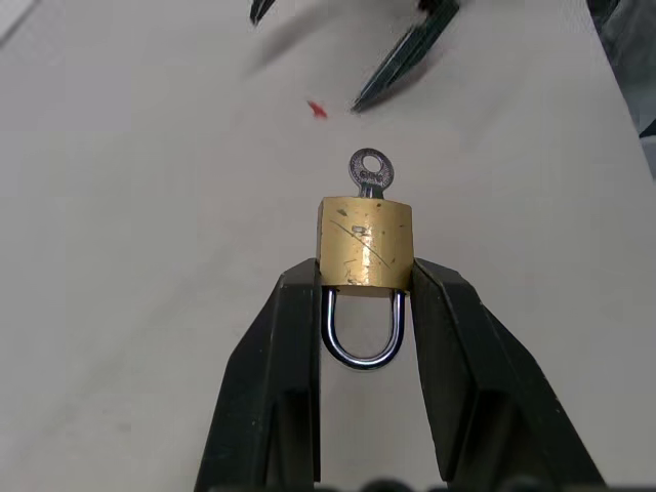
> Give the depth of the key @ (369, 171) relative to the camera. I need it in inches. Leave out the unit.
4.1
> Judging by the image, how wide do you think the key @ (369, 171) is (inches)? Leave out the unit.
0.5
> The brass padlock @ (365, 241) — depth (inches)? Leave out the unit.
3.7
